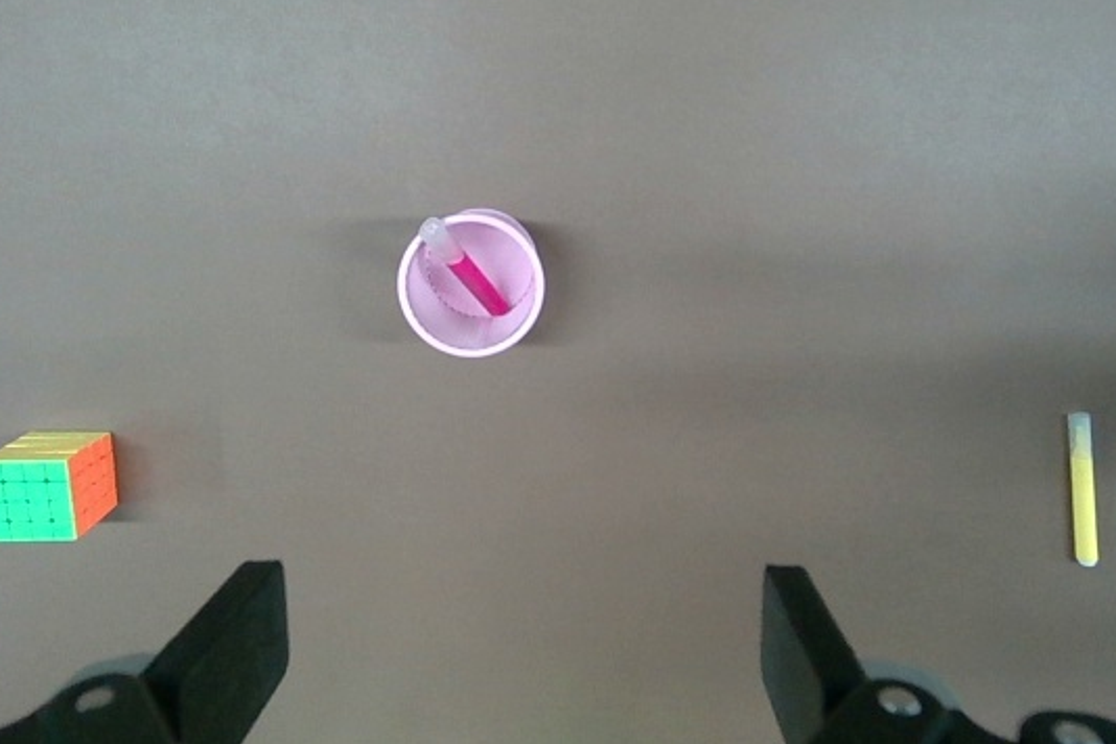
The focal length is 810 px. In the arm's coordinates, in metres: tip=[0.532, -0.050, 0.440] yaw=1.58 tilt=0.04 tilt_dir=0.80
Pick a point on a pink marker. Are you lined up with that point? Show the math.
Pink marker: pixel (442, 247)
Going straight down, the gripper lands at: (545, 323)
Offset right in the picture: about -0.059 m
Offset up in the picture: about 0.062 m
Picture right, in the arm's axes = (cos(yaw), sin(yaw)) = (cos(1.58), sin(1.58)) = (-0.009, 1.000)
Picture up, in the arm's axes = (-sin(yaw), cos(yaw)) = (-1.000, -0.009)
Move = offset right * picture right + offset up * picture up = -0.059 * (-0.009, 1.000) + 0.062 * (-1.000, -0.009) = (-0.061, -0.060) m
New position = tip + move = (0.532, -0.050) + (-0.061, -0.060) = (0.471, -0.110) m
Distance to move = sqrt((-0.061)^2 + (-0.060)^2) = 0.086 m
Lined up (within 0.02 m)? 0.086 >= 0.02, so no
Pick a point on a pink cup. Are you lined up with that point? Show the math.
Pink cup: pixel (442, 312)
Going straight down, the gripper lands at: (545, 323)
Offset right in the picture: about -0.072 m
Offset up in the picture: about 0.013 m
Picture right, in the arm's axes = (cos(yaw), sin(yaw)) = (cos(1.58), sin(1.58)) = (-0.009, 1.000)
Picture up, in the arm's axes = (-sin(yaw), cos(yaw)) = (-1.000, -0.009)
Move = offset right * picture right + offset up * picture up = -0.072 * (-0.009, 1.000) + 0.013 * (-1.000, -0.009) = (-0.012, -0.072) m
New position = tip + move = (0.532, -0.050) + (-0.012, -0.072) = (0.520, -0.122) m
Distance to move = sqrt((-0.012)^2 + (-0.072)^2) = 0.073 m
Lined up (within 0.02 m)? 0.073 >= 0.02, so no
